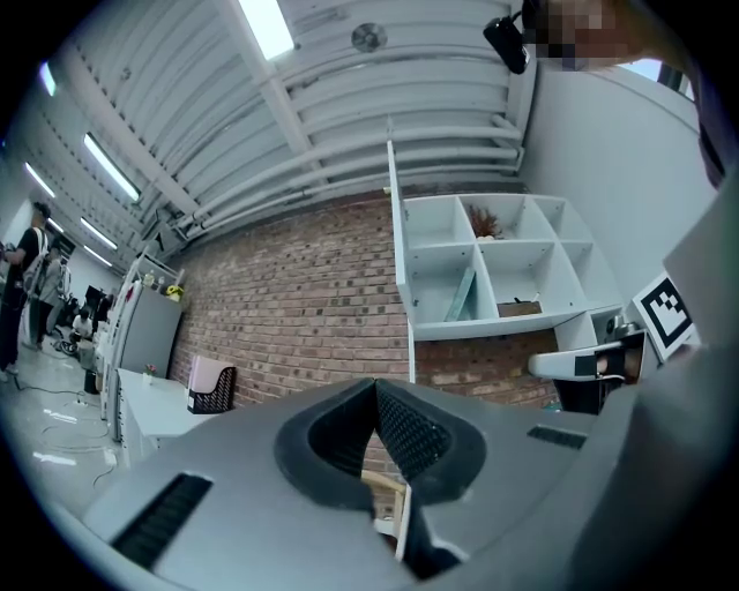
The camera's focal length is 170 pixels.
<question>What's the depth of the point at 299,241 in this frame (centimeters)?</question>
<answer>131.0 cm.</answer>
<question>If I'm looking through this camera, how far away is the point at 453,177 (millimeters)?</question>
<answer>1263 mm.</answer>
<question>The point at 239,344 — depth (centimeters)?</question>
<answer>102.0 cm.</answer>
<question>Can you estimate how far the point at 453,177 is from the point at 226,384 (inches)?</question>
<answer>89.9 in.</answer>
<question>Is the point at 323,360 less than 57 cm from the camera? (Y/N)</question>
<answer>N.</answer>
